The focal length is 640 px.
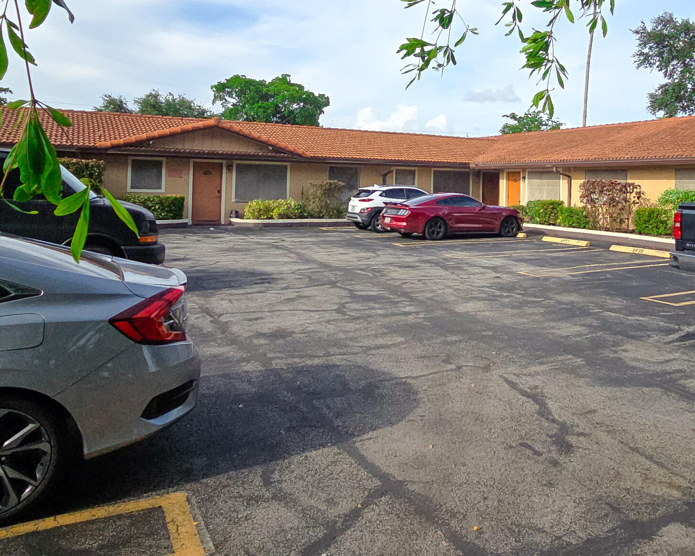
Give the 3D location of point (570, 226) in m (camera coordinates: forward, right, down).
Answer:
(23.26, 8.46, -1.99)

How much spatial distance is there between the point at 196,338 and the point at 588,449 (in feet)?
15.2

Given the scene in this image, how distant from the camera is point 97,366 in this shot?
385cm

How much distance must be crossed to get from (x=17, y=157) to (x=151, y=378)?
8.12 feet

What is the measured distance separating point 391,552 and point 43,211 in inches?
237

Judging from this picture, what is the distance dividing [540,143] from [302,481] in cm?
2930

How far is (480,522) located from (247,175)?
2594cm

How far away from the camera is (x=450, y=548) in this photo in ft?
11.2

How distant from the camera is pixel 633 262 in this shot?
47.8 ft

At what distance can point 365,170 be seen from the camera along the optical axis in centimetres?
3062

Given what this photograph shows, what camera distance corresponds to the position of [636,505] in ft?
12.1

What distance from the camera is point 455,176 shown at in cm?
3274

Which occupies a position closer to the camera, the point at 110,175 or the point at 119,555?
the point at 119,555

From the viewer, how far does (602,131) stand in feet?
93.7

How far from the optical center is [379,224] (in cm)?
2163

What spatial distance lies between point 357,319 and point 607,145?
20.6 meters

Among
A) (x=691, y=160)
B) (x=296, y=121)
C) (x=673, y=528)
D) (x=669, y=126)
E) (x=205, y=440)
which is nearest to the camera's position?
(x=673, y=528)

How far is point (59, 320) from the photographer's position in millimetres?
3773

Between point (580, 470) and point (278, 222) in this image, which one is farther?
point (278, 222)

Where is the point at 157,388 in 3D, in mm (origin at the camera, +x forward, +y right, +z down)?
(4030, -1035, 574)

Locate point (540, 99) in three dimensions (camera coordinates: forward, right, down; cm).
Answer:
(329, 106, -98)

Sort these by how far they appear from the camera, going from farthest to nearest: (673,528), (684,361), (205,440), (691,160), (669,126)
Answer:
(669,126) > (691,160) > (684,361) > (205,440) > (673,528)

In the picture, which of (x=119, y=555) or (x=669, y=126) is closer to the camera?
(x=119, y=555)
